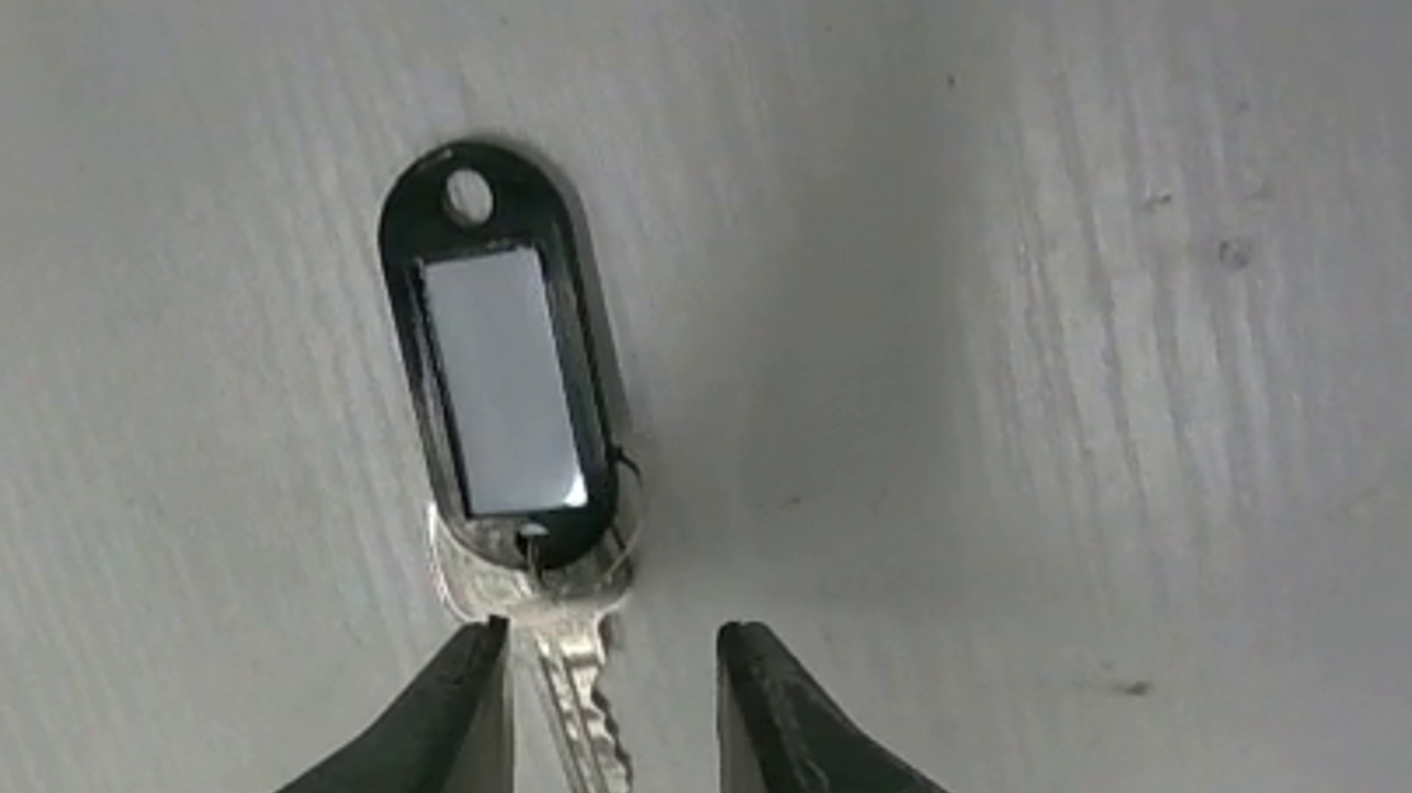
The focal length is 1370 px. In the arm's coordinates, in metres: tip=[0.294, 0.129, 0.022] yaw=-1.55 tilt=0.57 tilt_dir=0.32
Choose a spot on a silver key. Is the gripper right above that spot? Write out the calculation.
Silver key: at (557, 609)
Going straight down, the gripper lands at: (637, 595)
Offset right in the picture ≈ -0.010 m
Offset up in the picture ≈ -0.003 m
Picture right, in the arm's axes = (cos(yaw), sin(yaw)) = (cos(-1.55), sin(-1.55)) = (0.021, -1.000)
Picture up, in the arm's axes = (-sin(yaw), cos(yaw)) = (1.000, 0.021)
Move = offset right · picture right + offset up · picture up = -0.010 · (0.021, -1.000) + (-0.003) · (1.000, 0.021) = (-0.003, 0.010) m
New position = tip + move = (0.294, 0.129) + (-0.003, 0.010) = (0.291, 0.139) m
Length of the move = √((-0.003)² + 0.010²) = 0.010 m
Lined up (within 0.02 m)? 0.010 < 0.02, so yes
